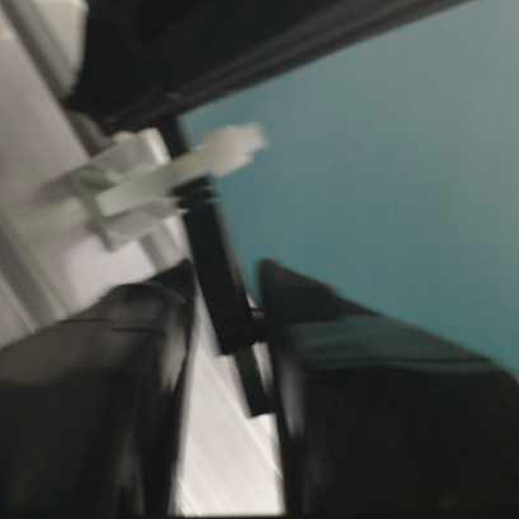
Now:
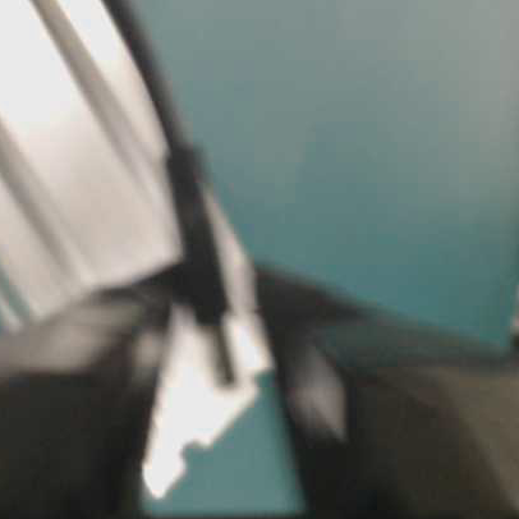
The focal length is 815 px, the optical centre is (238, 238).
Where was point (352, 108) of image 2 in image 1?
[467, 289]
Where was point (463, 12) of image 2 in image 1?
out of view
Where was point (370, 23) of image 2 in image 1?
[483, 195]
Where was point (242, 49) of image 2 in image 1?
[353, 242]
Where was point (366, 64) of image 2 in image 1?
[480, 239]
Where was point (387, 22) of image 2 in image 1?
[501, 191]
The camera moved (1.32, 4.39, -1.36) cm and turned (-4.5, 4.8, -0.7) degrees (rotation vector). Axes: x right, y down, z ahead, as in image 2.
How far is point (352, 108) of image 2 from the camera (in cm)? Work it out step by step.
Match in image 1: (467, 289)
Lens distortion: small
Without the rotation = (467, 289) rotated by (4.5, -4.8, 0.7) degrees = (394, 227)
Shift in y = 227 − 108 = 119 px
Pixels from centre = 227 − 238 = -11 px
Depth = (focal length × move down − pixels from centre × move ahead) / shift = (815 × 4.39 − (-11) × (-1.36)) / 119 = (3577.85 − 14.96) / 119 = 3562.89 / 119 = 29.9 cm
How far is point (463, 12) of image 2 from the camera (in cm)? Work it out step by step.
Match in image 1: out of view, so can't triangulate
Depth by eye ≈ 34.4 cm
